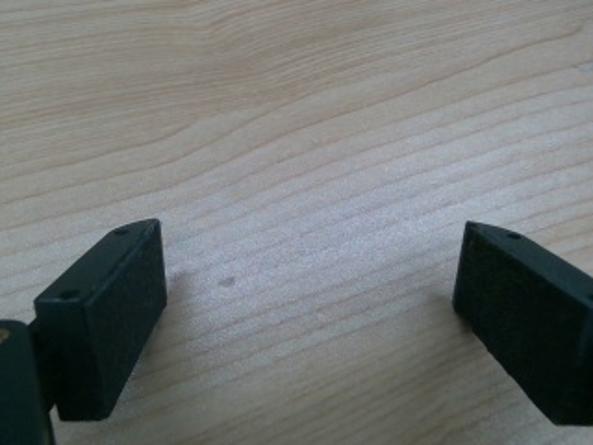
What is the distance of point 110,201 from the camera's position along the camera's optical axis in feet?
0.397

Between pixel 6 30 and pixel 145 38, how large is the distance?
5.3 centimetres

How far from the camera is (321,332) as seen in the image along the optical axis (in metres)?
0.103

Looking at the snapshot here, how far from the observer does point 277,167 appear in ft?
0.429

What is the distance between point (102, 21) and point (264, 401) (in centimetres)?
15.5

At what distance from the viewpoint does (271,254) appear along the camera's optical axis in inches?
4.50

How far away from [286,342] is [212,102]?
0.293ft

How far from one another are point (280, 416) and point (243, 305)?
1.12 inches

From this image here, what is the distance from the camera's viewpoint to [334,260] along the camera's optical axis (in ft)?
0.377

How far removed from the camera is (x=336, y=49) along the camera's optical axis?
0.530ft

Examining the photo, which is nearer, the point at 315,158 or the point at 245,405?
the point at 245,405

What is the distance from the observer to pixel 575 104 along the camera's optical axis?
152mm

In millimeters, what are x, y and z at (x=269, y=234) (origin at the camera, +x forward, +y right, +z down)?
(118, -8, 4)

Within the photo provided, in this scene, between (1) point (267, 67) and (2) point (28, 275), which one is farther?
(1) point (267, 67)

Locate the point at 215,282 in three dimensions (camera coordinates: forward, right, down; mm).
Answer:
(109, -22, 17)

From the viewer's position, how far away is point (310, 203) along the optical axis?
125 mm

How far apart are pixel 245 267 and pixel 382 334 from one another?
4.0 centimetres

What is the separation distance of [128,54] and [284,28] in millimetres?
63

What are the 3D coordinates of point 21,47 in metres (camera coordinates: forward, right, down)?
(0.146, -0.105, -0.067)

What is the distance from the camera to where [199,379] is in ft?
0.314
